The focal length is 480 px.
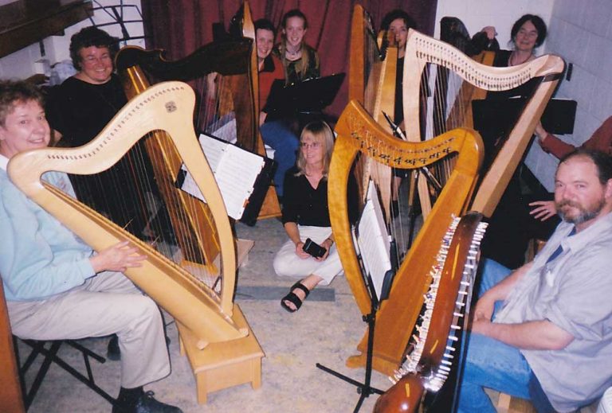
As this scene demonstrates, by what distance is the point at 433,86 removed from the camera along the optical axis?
3553mm

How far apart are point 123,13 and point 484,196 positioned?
4.04 metres

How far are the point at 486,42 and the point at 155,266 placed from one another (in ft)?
11.1

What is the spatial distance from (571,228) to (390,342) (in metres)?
0.90

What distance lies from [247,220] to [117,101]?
1321mm

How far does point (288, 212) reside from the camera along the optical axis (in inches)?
121

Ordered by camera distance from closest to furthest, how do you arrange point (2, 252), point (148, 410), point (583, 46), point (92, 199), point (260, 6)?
point (2, 252) < point (148, 410) < point (92, 199) < point (583, 46) < point (260, 6)

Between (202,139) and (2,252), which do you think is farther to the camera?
(202,139)

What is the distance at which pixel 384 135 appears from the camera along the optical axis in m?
1.61

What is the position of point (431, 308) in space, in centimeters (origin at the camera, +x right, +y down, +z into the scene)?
(25, 20, 96)

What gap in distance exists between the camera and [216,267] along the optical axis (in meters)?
2.70

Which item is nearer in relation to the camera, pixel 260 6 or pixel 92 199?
pixel 92 199

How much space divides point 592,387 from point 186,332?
1.67 m

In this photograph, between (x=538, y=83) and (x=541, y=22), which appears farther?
(x=541, y=22)

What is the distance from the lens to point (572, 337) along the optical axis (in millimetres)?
1678

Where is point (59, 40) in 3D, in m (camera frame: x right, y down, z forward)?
(-2.34, -1.58, 4.58)

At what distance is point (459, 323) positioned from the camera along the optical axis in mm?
977

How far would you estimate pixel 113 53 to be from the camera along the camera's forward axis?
325cm

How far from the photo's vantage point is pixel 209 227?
9.04ft

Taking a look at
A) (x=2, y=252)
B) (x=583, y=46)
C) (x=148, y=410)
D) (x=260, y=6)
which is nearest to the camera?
(x=2, y=252)

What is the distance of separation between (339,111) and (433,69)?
1.79 m

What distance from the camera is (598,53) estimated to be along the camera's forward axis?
3471mm

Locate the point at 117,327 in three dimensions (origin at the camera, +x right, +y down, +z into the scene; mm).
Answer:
(-774, 498, 1987)
